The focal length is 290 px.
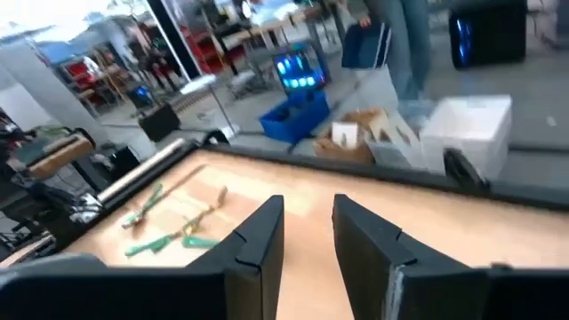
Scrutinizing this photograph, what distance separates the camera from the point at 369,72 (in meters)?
3.236

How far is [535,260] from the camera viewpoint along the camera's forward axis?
0.892 ft

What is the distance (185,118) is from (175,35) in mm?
1954

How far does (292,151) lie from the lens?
7.873ft

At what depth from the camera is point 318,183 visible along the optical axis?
49.3 centimetres

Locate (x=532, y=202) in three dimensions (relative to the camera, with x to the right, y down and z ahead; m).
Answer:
(0.268, 0.046, 0.309)

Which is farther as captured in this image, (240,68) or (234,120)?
(240,68)

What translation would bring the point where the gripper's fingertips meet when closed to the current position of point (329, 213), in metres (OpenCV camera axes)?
(0.057, 0.061, 0.316)

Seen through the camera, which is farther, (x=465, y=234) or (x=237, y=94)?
(x=237, y=94)

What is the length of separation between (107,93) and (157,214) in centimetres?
488.9

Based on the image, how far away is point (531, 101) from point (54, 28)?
551.4 centimetres

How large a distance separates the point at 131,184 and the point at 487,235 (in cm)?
78.0

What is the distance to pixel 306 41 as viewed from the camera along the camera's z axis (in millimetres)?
3183

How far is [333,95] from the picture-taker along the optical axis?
3.064 meters

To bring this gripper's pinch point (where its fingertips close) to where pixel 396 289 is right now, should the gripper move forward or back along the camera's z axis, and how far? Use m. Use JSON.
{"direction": "back", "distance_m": 0.049}

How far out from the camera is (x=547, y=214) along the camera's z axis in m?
0.303

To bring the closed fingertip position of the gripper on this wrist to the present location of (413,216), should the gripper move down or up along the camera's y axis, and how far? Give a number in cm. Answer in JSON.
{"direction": "down", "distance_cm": 5.3}

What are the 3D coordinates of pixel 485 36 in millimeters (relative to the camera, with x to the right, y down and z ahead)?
(1583, -962, 2247)

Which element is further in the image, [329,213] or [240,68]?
[240,68]

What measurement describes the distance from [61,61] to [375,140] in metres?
4.745

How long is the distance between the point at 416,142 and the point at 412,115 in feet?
0.819

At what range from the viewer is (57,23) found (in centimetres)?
409.8

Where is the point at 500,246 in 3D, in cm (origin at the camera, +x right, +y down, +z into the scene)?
(22.2, 8.9, 29.4)

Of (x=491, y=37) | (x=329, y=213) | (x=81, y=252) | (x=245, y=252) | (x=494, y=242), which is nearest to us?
(x=245, y=252)

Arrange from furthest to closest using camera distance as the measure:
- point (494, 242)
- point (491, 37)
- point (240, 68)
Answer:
point (240, 68) → point (491, 37) → point (494, 242)

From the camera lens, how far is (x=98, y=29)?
434.1 centimetres

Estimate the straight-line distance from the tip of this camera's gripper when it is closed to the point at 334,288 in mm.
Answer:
255
